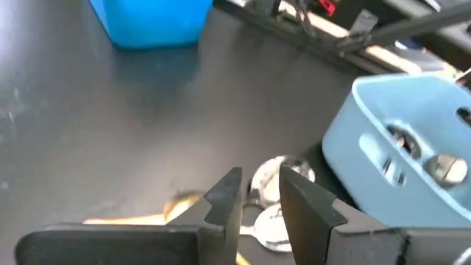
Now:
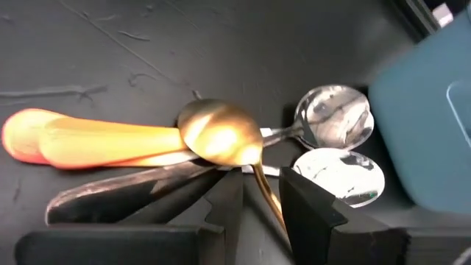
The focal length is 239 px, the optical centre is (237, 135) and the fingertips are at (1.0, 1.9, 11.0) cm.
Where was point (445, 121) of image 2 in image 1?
[366, 162]
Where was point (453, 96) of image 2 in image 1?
[363, 143]
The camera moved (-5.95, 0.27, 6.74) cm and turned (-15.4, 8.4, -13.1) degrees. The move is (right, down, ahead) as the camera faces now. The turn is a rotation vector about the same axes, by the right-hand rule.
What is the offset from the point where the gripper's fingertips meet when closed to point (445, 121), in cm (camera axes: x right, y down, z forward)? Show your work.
In image 1: (366, 162)
Lens distortion: small
With the camera's turn undone = (366, 162) rotated by (15.4, -8.4, 13.1) degrees = (321, 121)
Parallax in x = 321 − 445 = -124 px
Pixels from centre = 321 − 237 = 84 px
Depth = (focal length × move right − pixels from centre × move ahead) / parallax = (239 × (-5.95) − 84 × 6.74) / (-124) = (-1422.05 − 566.16) / (-124) = -1988.21 / (-124) = 16.0 cm
Right of the camera ≈ 14.1 cm
Down from the camera ≈ -0.9 cm
From the fingertips = (right, down, depth) − fingertips = (14.1, -0.9, 16.0) − (1.0, 1.9, 11.0) = (13.1, -2.8, 5.0) cm
Between the fingers? no
